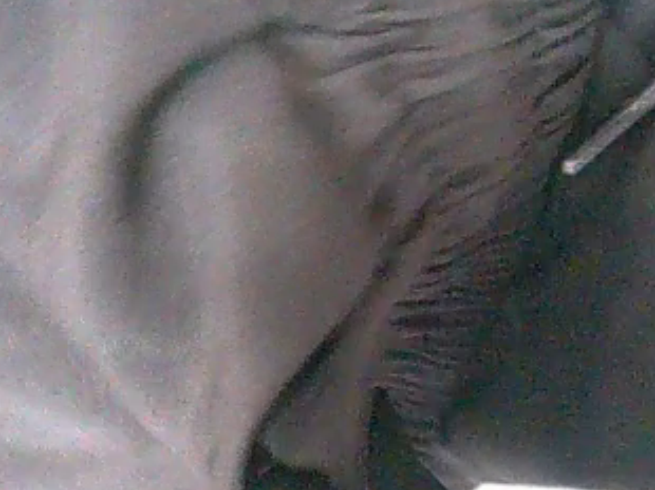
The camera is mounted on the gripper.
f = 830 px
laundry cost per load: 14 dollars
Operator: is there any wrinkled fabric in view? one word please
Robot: yes
Operator: In three-dimensional space, how far apart are the spot at pixel [144, 214] and the spot at [478, 7]? No need to be exact. Don't use digits.
Robot: five centimetres
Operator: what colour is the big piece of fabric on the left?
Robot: it's a greyish colour.
Operator: From the camera, how far is the spot at pixel [461, 108]? No need to be exact. Don't use digits.
Robot: twelve centimetres
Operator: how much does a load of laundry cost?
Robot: 14 dollars
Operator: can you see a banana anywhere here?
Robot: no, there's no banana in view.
